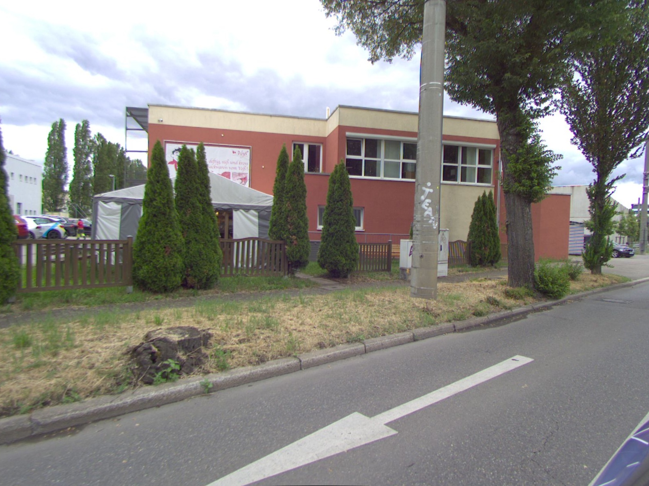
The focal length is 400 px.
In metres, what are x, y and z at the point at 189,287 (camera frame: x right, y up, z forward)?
(-3.01, -0.95, 8.93)

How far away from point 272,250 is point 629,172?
13.4 m

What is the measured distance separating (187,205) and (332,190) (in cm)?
435

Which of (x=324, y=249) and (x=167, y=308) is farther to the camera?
(x=324, y=249)

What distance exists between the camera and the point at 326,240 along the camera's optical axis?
11662mm

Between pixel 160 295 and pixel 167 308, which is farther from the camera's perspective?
pixel 160 295

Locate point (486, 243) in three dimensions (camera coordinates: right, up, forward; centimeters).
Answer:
(672, 0, 1679)

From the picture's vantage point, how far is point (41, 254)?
8.70m

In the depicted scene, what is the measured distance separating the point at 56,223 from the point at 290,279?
2371 centimetres

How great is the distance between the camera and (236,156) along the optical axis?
65.6 ft

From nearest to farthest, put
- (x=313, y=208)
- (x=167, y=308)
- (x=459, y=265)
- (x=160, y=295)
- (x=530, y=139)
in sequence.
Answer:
(x=167, y=308) < (x=160, y=295) < (x=530, y=139) < (x=459, y=265) < (x=313, y=208)

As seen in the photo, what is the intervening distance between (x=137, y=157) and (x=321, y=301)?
15.3 meters

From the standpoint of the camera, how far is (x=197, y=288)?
887 cm

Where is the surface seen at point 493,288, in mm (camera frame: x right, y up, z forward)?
(4139, -1075, 9902)

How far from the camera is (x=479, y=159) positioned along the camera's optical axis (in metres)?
20.3

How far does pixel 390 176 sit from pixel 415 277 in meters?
11.9

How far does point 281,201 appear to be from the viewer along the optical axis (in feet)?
35.5

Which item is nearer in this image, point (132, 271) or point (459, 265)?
point (132, 271)

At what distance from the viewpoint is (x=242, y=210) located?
1230 cm

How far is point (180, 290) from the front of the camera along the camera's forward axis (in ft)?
27.8

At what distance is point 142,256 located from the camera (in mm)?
8081

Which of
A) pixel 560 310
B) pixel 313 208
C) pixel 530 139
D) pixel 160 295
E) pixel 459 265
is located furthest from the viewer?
pixel 313 208

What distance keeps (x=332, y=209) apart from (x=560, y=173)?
584 centimetres
